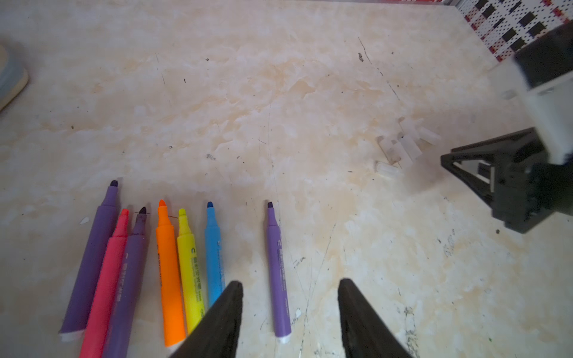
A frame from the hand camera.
The purple pen at (281,317) lies ahead of the gripper tips, along the gripper axis, by 49 mm.
With respect to the gripper tips, the lateral displacement of the blue pen at (215,275) is 68 mm left.
The TCP must translate sideways to align with the purple pen at (281,317), by 7 mm left.
From the fingertips, the distance to the lilac pen at (130,280) comes to 161 mm.
In the pointing direction, the distance still to close between the jaws and the blue pen at (215,275) is 66 mm.
